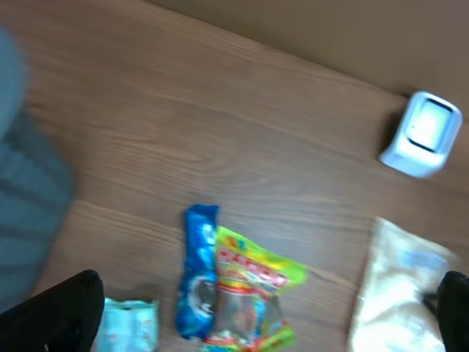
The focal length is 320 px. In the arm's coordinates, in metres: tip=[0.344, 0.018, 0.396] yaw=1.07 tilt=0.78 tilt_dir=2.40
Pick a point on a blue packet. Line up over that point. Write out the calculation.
Blue packet: pixel (196, 291)
Where the gripper would land: (202, 276)
Gap right in the picture: about -0.007 m
Gap up in the picture: about -0.021 m
Picture right, in the arm's axes = (cos(yaw), sin(yaw)) = (cos(1.07), sin(1.07)) = (0.480, 0.877)
Picture up, in the arm's axes = (-sin(yaw), cos(yaw)) = (-0.877, 0.480)
Move = gap right * picture right + gap up * picture up = -0.007 * (0.480, 0.877) + (-0.021) * (-0.877, 0.480) = (0.015, -0.016) m
Target = tip + move = (0.344, 0.018) + (0.015, -0.016) = (0.359, 0.002) m
Length of the move = sqrt(0.015^2 + (-0.016)^2) = 0.022 m
Already lined up (within 0.02 m)? 0.022 >= 0.02, so no
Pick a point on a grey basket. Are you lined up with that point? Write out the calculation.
Grey basket: pixel (12, 175)
Where the gripper would land: (202, 276)
Gap right in the picture: about -0.179 m
Gap up in the picture: about 0.085 m
Picture right, in the arm's axes = (cos(yaw), sin(yaw)) = (cos(1.07), sin(1.07)) = (0.480, 0.877)
Picture up, in the arm's axes = (-sin(yaw), cos(yaw)) = (-0.877, 0.480)
Move = gap right * picture right + gap up * picture up = -0.179 * (0.480, 0.877) + 0.085 * (-0.877, 0.480) = (-0.160, -0.116) m
Target = tip + move = (0.344, 0.018) + (-0.160, -0.116) = (0.184, -0.098) m
Length of the move = sqrt((-0.160)^2 + (-0.116)^2) = 0.198 m
Lined up (within 0.02 m)? 0.198 >= 0.02, so no
